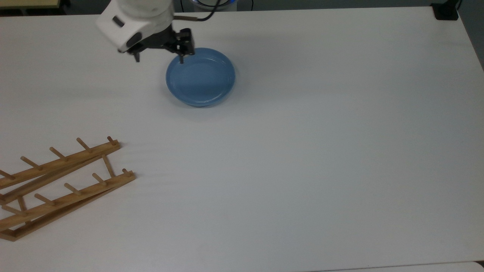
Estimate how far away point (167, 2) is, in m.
0.524
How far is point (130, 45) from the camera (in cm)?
54.9
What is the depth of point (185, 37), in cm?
64.9
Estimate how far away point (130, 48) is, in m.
0.685
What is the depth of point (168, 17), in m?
0.554
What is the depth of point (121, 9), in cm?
52.6
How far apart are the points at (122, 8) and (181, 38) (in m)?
0.150
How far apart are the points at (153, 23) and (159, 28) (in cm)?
2.0
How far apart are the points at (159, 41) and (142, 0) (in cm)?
12.5
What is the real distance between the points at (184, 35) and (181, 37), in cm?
0.9
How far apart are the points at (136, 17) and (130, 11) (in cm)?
1.4
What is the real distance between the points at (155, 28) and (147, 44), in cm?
6.0
